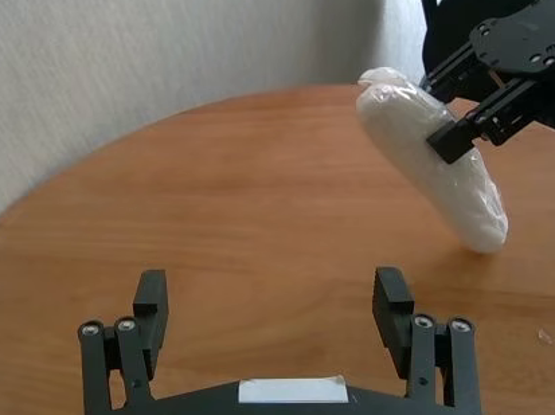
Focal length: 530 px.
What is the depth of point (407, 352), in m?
0.14
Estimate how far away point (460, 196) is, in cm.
30.8
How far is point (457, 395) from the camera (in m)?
0.12
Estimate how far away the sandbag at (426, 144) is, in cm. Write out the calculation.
Physical size ≈ 13.4 cm
Edges: (363, 74), (507, 234)
Apparent size = √((507 − 363)² + (234 − 74)²) = 215 px
Depth = focal length × physical size ÷ apparent size = 530 × 13.4 ÷ 215 = 33.0 cm
